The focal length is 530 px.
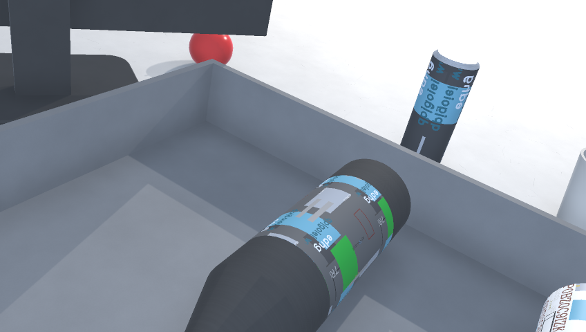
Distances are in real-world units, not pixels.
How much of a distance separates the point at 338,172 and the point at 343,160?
86 mm

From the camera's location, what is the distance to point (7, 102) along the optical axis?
21.91 inches

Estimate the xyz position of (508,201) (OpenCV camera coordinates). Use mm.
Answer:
(188, 31, 466)

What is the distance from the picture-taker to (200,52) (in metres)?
0.724

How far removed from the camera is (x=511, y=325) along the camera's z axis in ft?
1.439

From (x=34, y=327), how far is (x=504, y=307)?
365mm

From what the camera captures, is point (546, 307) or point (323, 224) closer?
point (323, 224)

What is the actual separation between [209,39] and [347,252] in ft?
1.458

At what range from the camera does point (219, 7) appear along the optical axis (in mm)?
644

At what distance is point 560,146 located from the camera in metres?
0.783

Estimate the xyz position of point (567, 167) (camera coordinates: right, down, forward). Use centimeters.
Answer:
(37.4, 0.1, 72.8)

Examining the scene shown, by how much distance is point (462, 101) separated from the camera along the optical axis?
0.599m

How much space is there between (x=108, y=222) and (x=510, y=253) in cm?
35.3

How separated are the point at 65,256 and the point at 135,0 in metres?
0.318

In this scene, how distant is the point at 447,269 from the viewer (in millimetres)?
483

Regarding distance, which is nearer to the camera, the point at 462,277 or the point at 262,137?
the point at 462,277

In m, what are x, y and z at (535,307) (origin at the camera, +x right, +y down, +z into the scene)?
(0.210, 0.123, 0.464)

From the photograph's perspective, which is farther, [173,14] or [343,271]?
[173,14]

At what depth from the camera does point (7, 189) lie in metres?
0.424

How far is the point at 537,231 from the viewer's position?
462 mm

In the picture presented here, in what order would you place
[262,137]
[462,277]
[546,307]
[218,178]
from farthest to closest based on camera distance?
1. [262,137]
2. [218,178]
3. [462,277]
4. [546,307]

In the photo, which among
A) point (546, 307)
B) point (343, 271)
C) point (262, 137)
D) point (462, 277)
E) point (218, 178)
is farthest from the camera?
point (262, 137)

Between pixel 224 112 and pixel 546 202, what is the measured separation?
393mm
